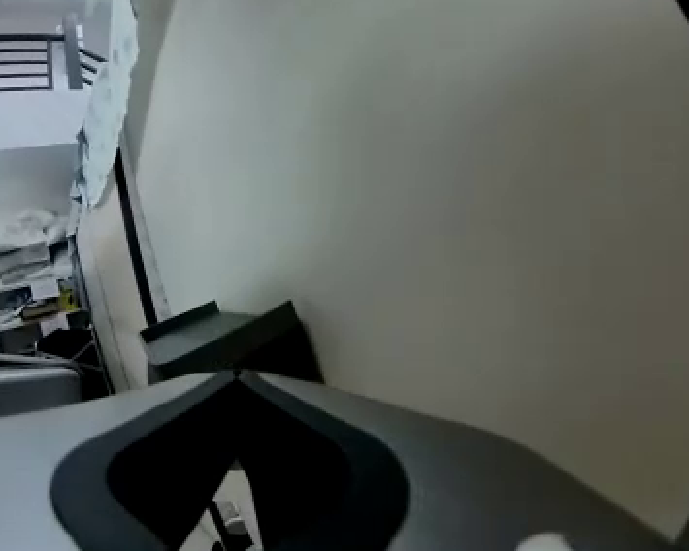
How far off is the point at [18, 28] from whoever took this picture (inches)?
49.2
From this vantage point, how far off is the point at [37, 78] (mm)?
1446
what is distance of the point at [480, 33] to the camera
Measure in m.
0.081
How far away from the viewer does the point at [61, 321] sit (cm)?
222.0
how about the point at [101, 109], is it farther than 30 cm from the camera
Yes.
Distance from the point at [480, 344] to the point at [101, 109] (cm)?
103.6
